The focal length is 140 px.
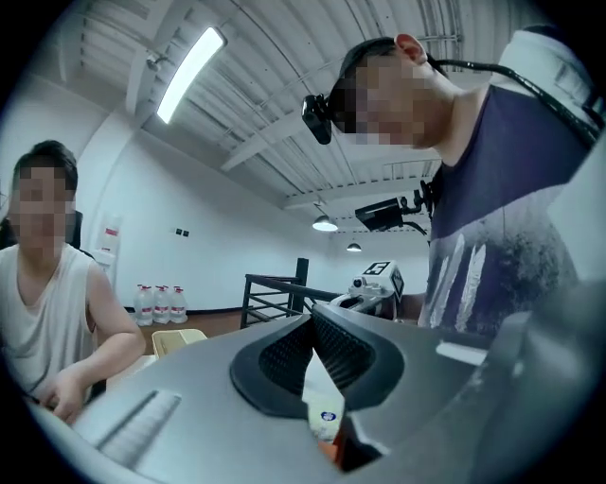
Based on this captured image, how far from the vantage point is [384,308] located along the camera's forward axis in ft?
0.695

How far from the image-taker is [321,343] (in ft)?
0.295

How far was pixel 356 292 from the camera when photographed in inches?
10.21

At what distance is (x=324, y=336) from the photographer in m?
0.087

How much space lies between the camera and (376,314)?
0.204m

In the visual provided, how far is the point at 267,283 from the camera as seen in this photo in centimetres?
120.4

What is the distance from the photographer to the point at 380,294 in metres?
0.224

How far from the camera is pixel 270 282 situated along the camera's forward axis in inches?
46.90

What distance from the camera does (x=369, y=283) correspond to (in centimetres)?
25.2
